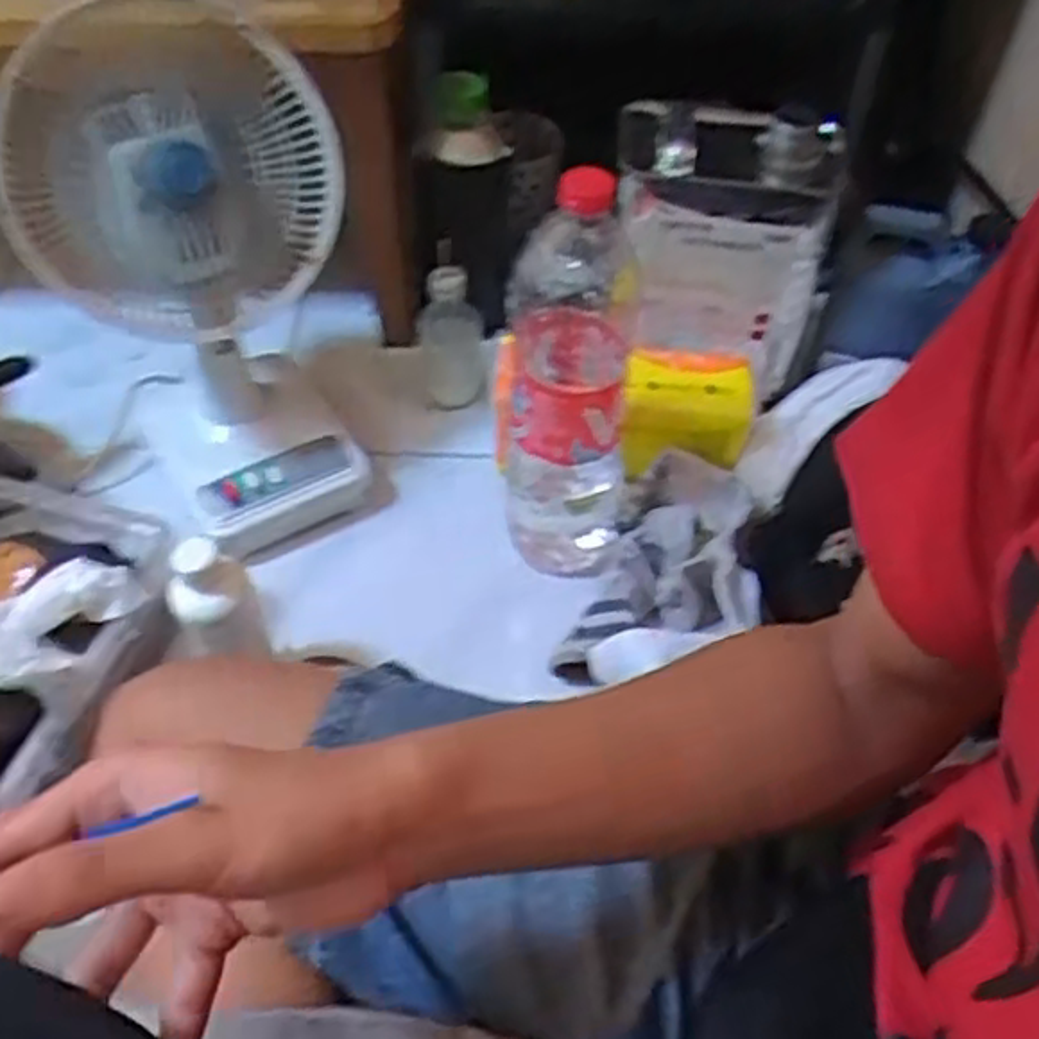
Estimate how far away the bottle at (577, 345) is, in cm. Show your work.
Opposite edges: (575, 166), (570, 577)
True size ≈ 28.7 cm
Apparent size = √((575 - 570)² + (577 - 166)²) = 411 px
Focal length ≈ 1100 px
Distance from the camera = focal length · true size / apparent size = 1100 · 28.7 / 411 = 76.8 cm
